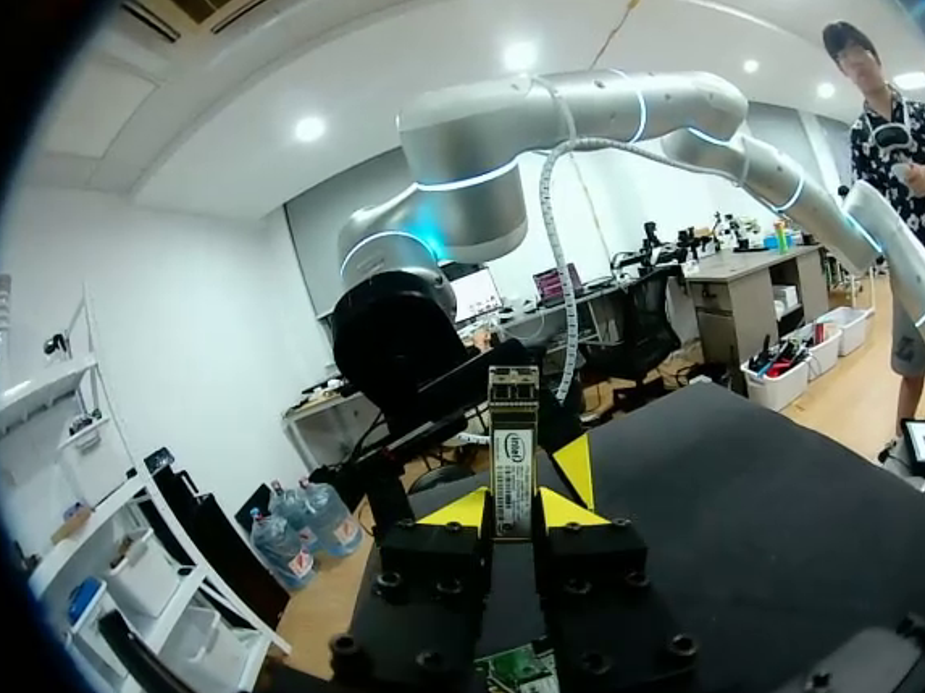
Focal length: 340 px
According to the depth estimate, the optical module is 11 centimeters from the camera.
